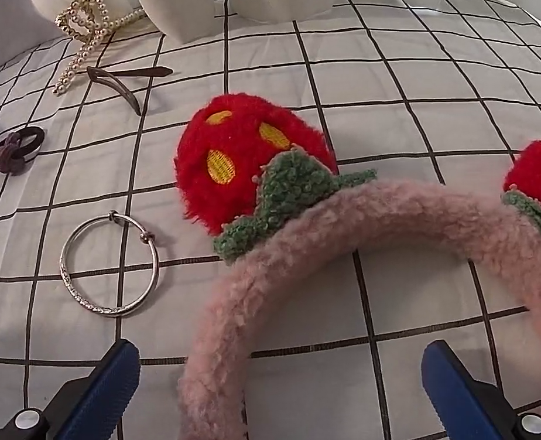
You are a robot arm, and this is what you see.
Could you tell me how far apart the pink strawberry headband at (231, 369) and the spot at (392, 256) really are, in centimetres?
It comes to 7.4 centimetres.

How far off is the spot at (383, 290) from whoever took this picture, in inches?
It's about 4.9 inches away.

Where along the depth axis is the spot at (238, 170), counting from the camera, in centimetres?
11.6 centimetres from the camera.

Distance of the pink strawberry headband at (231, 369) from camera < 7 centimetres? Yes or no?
No.

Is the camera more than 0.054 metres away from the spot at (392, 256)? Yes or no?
Yes.

